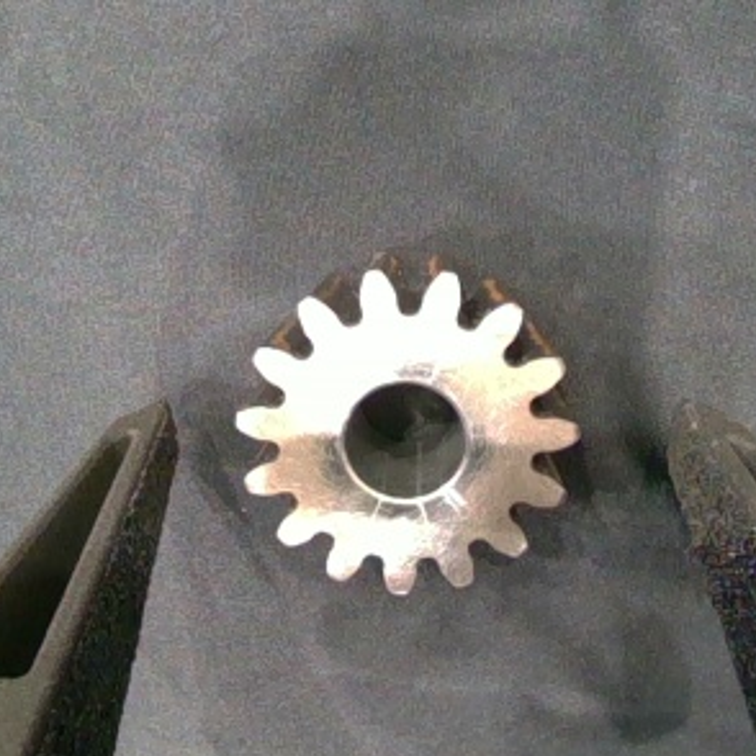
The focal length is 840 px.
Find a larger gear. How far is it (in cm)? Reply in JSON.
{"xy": [348, 420], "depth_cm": 11.0}
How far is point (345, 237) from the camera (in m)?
0.115
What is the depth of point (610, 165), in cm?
11.0
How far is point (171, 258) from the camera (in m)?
0.119
